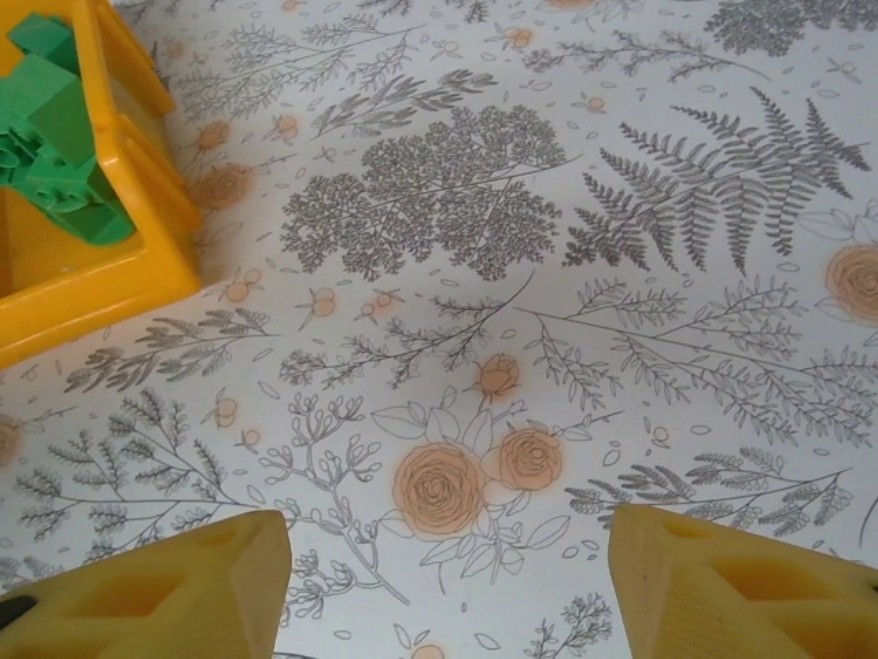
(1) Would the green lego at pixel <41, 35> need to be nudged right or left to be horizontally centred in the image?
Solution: Right
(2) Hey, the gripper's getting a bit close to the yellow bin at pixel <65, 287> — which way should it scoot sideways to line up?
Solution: Left
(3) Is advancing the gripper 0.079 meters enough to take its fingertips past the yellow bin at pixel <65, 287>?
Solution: Nope
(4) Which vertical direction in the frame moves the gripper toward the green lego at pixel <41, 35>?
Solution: Up
